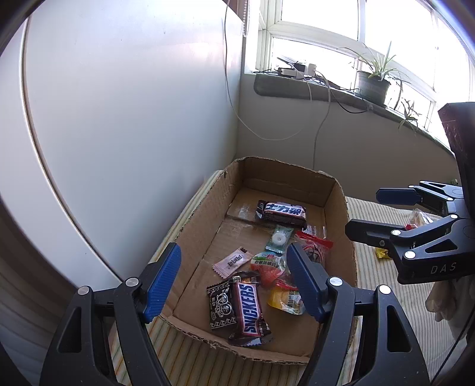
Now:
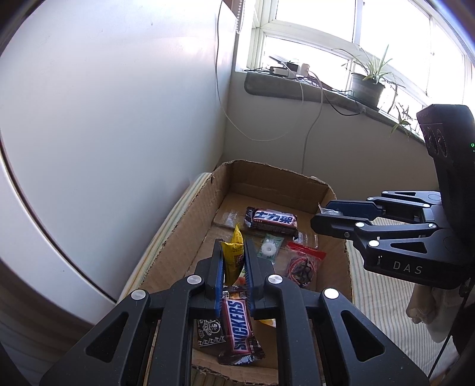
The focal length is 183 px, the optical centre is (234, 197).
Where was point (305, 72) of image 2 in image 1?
[313, 72]
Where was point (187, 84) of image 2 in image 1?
[199, 87]
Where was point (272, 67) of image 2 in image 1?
[280, 68]
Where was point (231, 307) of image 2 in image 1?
[242, 290]
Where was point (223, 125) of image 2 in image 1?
[235, 126]
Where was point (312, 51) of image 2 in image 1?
[318, 50]
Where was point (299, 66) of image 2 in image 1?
[306, 66]
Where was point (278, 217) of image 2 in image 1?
[287, 209]
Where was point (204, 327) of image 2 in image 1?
[216, 309]
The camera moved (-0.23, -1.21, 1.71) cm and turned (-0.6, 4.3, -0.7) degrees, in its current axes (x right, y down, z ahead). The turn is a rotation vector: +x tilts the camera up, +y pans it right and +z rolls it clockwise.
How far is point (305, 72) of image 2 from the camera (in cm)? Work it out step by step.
In image 1: (313, 72)
Lens distortion: too large to triangulate
Depth by eye: about 49.8 cm
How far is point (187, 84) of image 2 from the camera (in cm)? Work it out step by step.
In image 1: (199, 87)
Lens distortion: too large to triangulate
Depth by eye: about 25.7 cm
